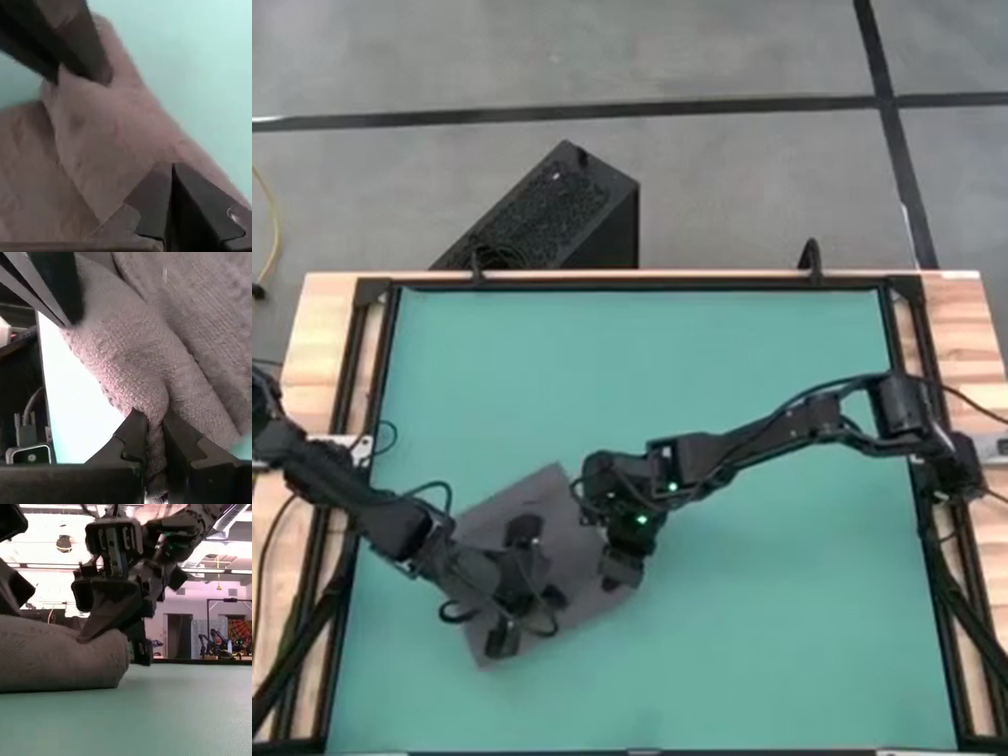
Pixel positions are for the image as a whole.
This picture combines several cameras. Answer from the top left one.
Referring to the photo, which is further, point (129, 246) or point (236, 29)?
point (236, 29)

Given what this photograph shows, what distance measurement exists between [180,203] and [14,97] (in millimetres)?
137

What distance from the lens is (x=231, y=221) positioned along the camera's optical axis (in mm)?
65

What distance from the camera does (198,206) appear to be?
0.238 ft

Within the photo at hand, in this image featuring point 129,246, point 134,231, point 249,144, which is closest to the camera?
point 129,246

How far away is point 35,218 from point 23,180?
0.069 feet

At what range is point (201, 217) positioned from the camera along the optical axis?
0.069m

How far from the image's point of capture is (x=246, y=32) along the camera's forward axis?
24.6 cm

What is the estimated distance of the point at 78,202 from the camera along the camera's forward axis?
15.6 centimetres

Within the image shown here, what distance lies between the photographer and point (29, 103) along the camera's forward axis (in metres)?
0.186

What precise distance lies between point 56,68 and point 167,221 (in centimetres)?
10.2

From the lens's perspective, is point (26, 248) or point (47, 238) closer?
point (26, 248)

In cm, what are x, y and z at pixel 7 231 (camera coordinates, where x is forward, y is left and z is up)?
(15.1, 5.6, -5.0)

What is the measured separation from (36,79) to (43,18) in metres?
0.080

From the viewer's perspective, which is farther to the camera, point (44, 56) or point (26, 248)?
point (44, 56)

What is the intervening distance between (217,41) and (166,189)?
0.603 ft

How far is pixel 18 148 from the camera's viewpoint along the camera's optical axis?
0.562 feet

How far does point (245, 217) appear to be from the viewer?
0.216ft

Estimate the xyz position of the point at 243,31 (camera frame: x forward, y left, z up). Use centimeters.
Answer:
(24.6, -9.4, 7.5)

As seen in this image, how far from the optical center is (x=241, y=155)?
188 millimetres

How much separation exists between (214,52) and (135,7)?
7.0 cm

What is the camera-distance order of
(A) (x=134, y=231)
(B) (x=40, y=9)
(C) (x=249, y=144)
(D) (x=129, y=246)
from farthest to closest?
1. (C) (x=249, y=144)
2. (B) (x=40, y=9)
3. (A) (x=134, y=231)
4. (D) (x=129, y=246)

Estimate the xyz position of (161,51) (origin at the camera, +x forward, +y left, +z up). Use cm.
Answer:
(22.4, -2.6, 5.3)
